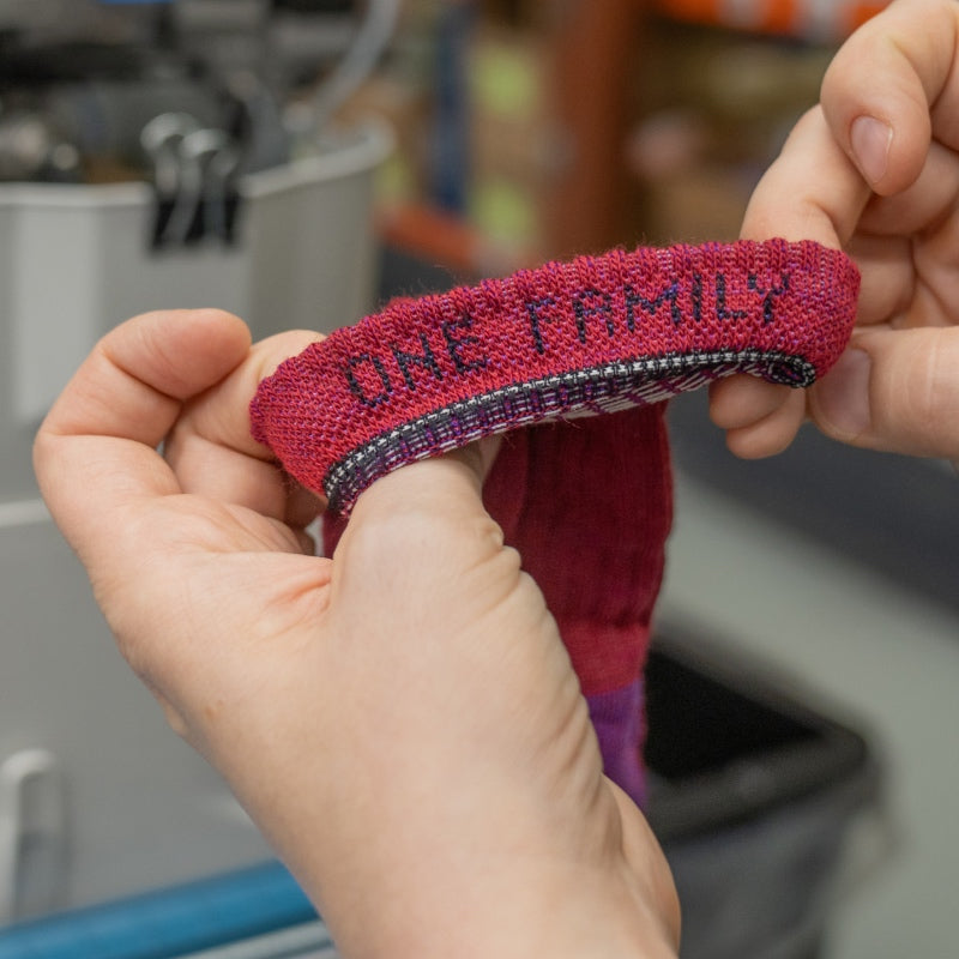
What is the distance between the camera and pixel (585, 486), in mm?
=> The depth is 378 millimeters.
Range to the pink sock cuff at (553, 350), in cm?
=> It's about 32.4 centimeters away.
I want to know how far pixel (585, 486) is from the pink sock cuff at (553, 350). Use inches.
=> Looks like 2.3 inches.
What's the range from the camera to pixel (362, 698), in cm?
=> Close to 30.2 centimeters.
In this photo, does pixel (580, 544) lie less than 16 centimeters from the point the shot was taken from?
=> No
